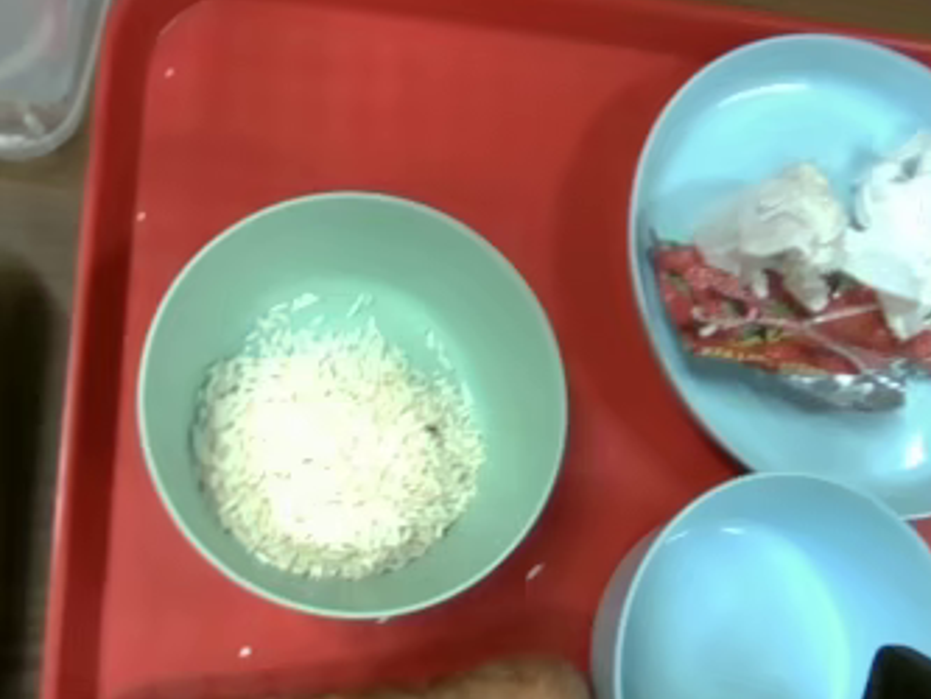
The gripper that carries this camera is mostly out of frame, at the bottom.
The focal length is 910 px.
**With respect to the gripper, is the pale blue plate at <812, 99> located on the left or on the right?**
right

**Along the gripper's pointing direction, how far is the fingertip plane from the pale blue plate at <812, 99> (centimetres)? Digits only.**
29.9

